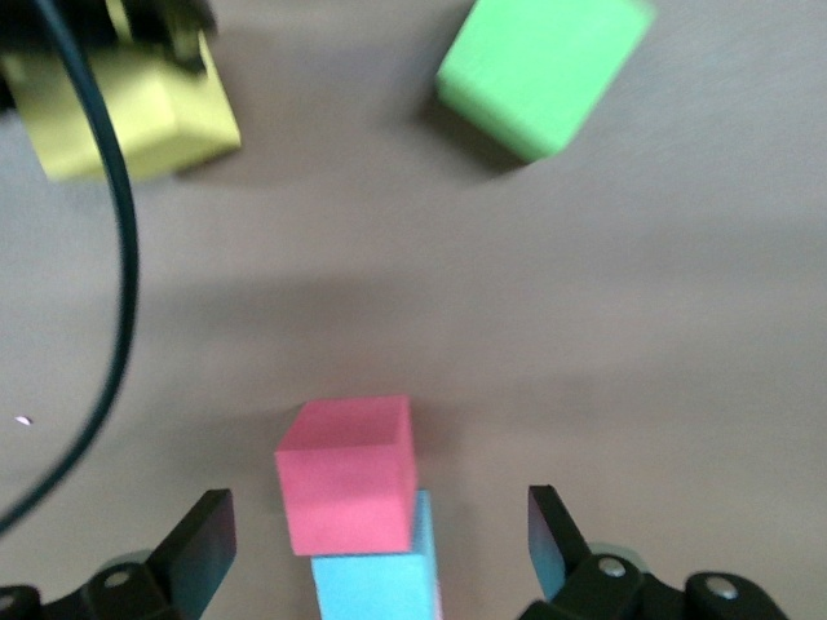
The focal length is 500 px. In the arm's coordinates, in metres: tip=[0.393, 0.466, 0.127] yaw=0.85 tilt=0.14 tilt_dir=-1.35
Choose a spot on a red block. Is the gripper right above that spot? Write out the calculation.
Red block: at (345, 465)
Where the gripper would land: (413, 366)
Gap right in the picture ≈ -0.024 m
Gap up in the picture ≈ -0.021 m
Picture right, in the arm's axes = (cos(yaw), sin(yaw)) = (cos(0.85), sin(0.85)) = (0.660, 0.751)
Picture up, in the arm's axes = (-sin(yaw), cos(yaw)) = (-0.751, 0.660)
Move = gap right × picture right + gap up × picture up = -0.024 × (0.660, 0.751) + (-0.021) × (-0.751, 0.660) = (0.000, -0.032) m
Target = tip + move = (0.393, 0.466) + (0.000, -0.032) = (0.393, 0.434) m
Length of the move = √(0.000² + (-0.032)²) = 0.032 m
Lined up (within 0.02 m)? 0.032 ≥ 0.02, so no
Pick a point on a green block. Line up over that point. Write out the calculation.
Green block: at (530, 65)
Where the gripper would land: (413, 366)
Gap right in the picture ≈ 0.052 m
Gap up in the picture ≈ 0.143 m
Picture right, in the arm's axes = (cos(yaw), sin(yaw)) = (cos(0.85), sin(0.85)) = (0.660, 0.751)
Picture up, in the arm's axes = (-sin(yaw), cos(yaw)) = (-0.751, 0.660)
Move = gap right × picture right + gap up × picture up = 0.052 × (0.660, 0.751) + 0.143 × (-0.751, 0.660) = (-0.073, 0.133) m
Target = tip + move = (0.393, 0.466) + (-0.073, 0.133) = (0.320, 0.599) m
Length of the move = √((-0.073)² + 0.133²) = 0.152 m
Lined up before the move (within 0.02 m)? 0.152 ≥ 0.02, so no
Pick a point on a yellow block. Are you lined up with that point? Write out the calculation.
Yellow block: at (173, 122)
Where the gripper would land: (413, 366)
Gap right in the picture ≈ -0.082 m
Gap up in the picture ≈ 0.124 m
Picture right, in the arm's axes = (cos(yaw), sin(yaw)) = (cos(0.85), sin(0.85)) = (0.660, 0.751)
Picture up, in the arm's axes = (-sin(yaw), cos(yaw)) = (-0.751, 0.660)
Move = gap right × picture right + gap up × picture up = -0.082 × (0.660, 0.751) + 0.124 × (-0.751, 0.660) = (-0.147, 0.020) m
Target = tip + move = (0.393, 0.466) + (-0.147, 0.020) = (0.246, 0.486) m
Length of the move = √((-0.147)² + 0.020²) = 0.148 m
Lined up (within 0.02 m)? 0.148 ≥ 0.02, so no
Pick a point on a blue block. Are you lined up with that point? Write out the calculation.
Blue block: at (377, 587)
Where the gripper would land: (413, 366)
Gap right in the picture ≈ -0.013 m
Gap up in the picture ≈ -0.087 m
Picture right, in the arm's axes = (cos(yaw), sin(yaw)) = (cos(0.85), sin(0.85)) = (0.660, 0.751)
Picture up, in the arm's axes = (-sin(yaw), cos(yaw)) = (-0.751, 0.660)
Move = gap right × picture right + gap up × picture up = -0.013 × (0.660, 0.751) + (-0.087) × (-0.751, 0.660) = (0.057, -0.067) m
Target = tip + move = (0.393, 0.466) + (0.057, -0.067) = (0.450, 0.399) m
Length of the move = √(0.057² + (-0.067)²) = 0.088 m
Lined up (within 0.02 m)? 0.088 ≥ 0.02, so no
